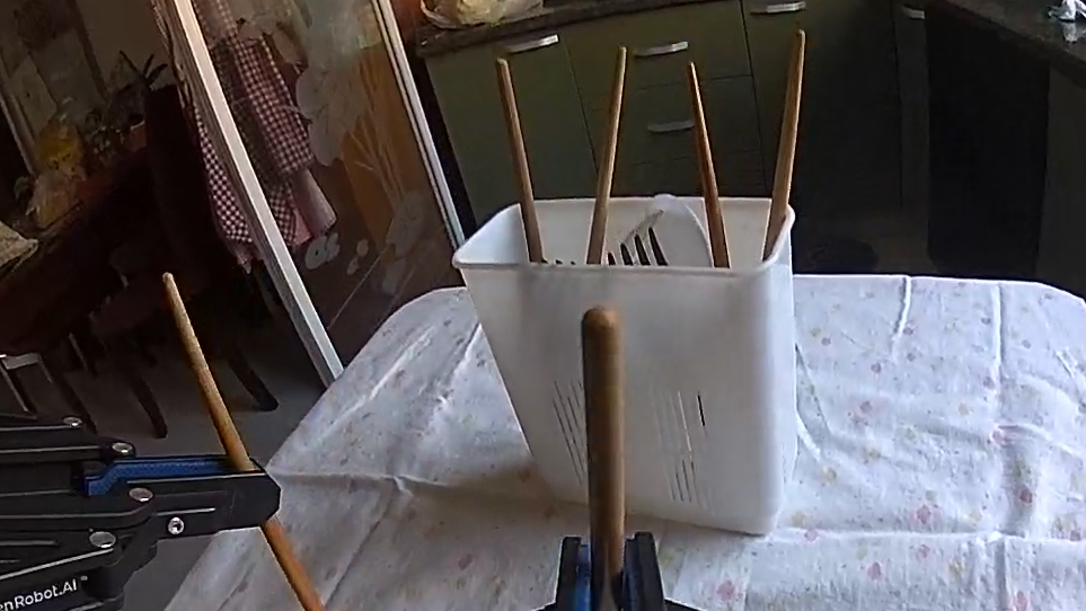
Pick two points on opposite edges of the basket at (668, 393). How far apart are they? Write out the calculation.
True span ≈ 14.8 cm
Opposite edges: (624, 197), (627, 493)
Apparent span = sqrt((627 - 624)^2 + (493 - 197)^2) = 296 px
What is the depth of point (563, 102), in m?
1.79
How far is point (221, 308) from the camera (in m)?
1.75
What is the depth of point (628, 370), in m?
0.30
